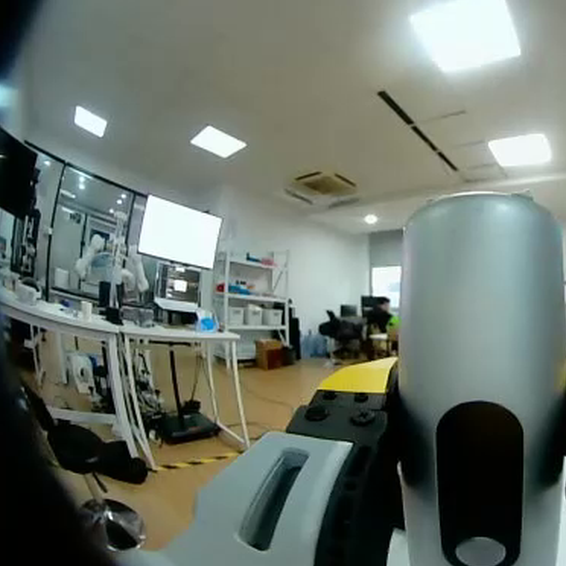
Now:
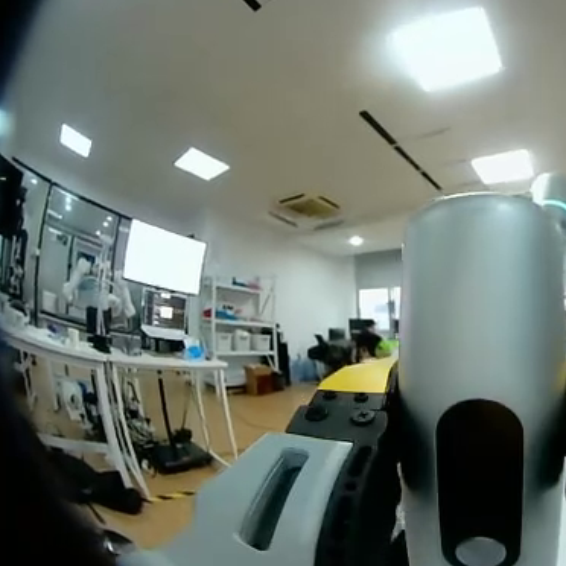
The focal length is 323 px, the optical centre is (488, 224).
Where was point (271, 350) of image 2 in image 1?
[283, 325]
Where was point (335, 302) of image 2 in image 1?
[348, 278]
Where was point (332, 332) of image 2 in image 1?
[344, 308]
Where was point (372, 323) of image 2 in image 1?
[384, 300]
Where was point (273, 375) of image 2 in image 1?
[283, 349]
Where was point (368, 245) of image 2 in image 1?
[383, 224]
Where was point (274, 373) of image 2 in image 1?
[285, 348]
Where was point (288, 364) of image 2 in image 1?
[299, 339]
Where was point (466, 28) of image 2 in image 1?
[485, 11]
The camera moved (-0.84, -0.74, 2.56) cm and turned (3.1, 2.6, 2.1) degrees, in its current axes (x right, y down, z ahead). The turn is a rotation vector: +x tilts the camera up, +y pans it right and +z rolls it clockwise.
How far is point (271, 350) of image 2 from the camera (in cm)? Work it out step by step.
In image 1: (283, 325)
Lens distortion: too large to triangulate
Depth ≈ 370.2 cm
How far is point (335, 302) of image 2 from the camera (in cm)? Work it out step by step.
In image 1: (348, 278)
Lens distortion: too large to triangulate
Depth ≈ 528.2 cm
